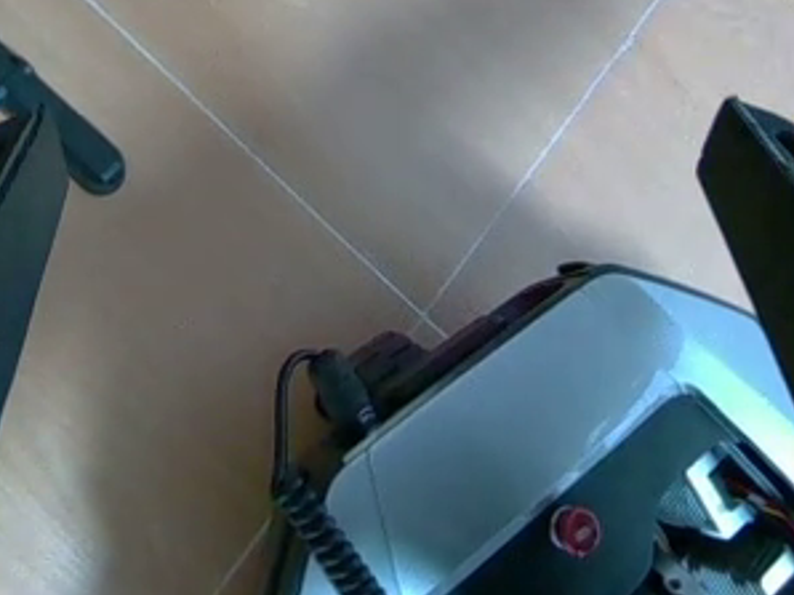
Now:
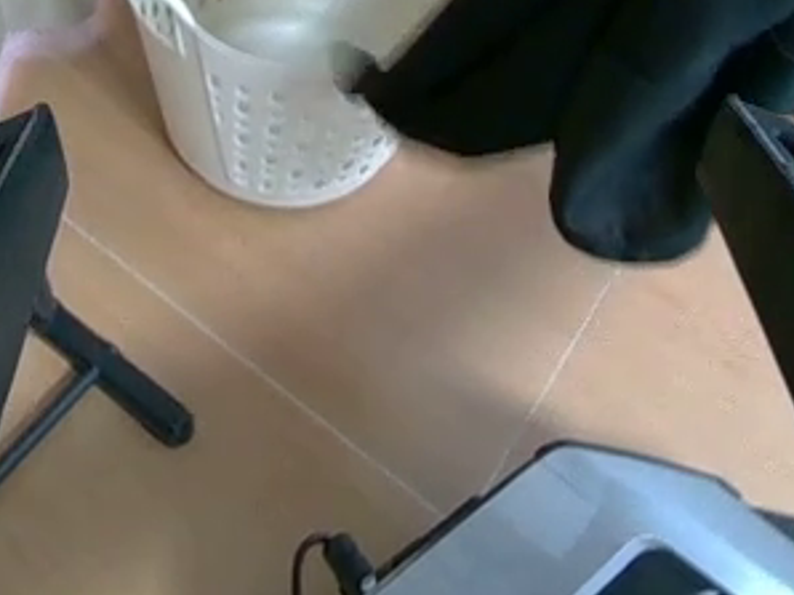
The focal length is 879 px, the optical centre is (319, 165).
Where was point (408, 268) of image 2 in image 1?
[401, 8]
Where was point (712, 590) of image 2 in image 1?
[737, 440]
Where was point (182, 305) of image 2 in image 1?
[117, 19]
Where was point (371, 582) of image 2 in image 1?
[370, 416]
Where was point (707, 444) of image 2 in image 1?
[693, 249]
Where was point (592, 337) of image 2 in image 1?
[596, 119]
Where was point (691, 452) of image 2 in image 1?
[675, 256]
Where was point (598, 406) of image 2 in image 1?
[589, 198]
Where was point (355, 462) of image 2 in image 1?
[318, 236]
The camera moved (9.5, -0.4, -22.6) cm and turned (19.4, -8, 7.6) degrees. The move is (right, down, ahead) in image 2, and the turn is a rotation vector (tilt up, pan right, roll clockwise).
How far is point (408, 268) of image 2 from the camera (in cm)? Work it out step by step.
In image 1: (401, 8)
Lens distortion: small
With the camera's turn undone = (401, 8) rotated by (-19.4, 8, -7.6) degrees = (525, 290)
Shift in x = 525 − 408 = 117 px
Pixels from centre = 525 − 319 = 206 px
Depth = (focal length × move right − pixels from centre × move ahead) ÷ shift = (879 × 9.5 − 206 × (-22.6)) ÷ 117 = (8350.5 − (-4655.6)) ÷ 117 = 13006.1 ÷ 117 = 111.2 cm
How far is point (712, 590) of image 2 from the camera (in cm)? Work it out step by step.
In image 1: (737, 440)
Lens distortion: small
With the camera's turn undone = (737, 440) rotated by (-19.4, 8, -7.6) degrees = (1067, 780)
Shift in x = 1067 − 712 = 355 px
Pixels from centre = 1067 − 319 = 748 px
Depth = (focal length × move right − pixels from centre × move ahead) ÷ shift = (879 × 9.5 − 748 × (-22.6)) ÷ 355 = (8350.5 − (-16904.8)) ÷ 355 = 25255.3 ÷ 355 = 71.1 cm
